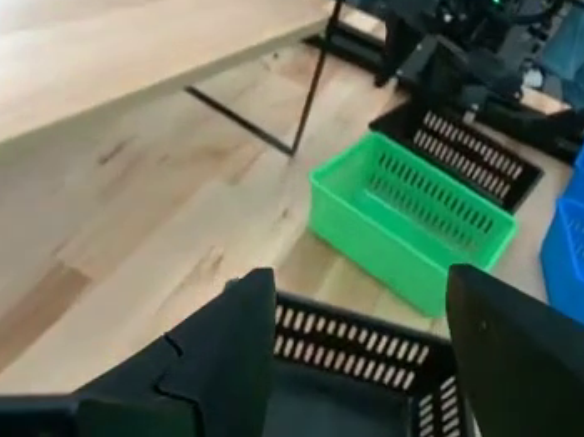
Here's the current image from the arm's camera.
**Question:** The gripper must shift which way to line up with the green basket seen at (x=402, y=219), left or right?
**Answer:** Right.

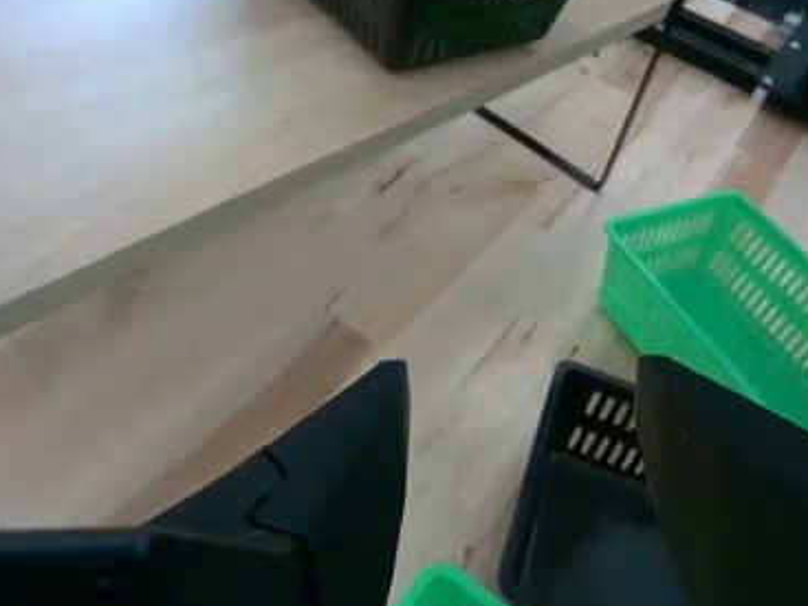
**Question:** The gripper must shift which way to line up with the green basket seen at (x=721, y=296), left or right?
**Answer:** Right.

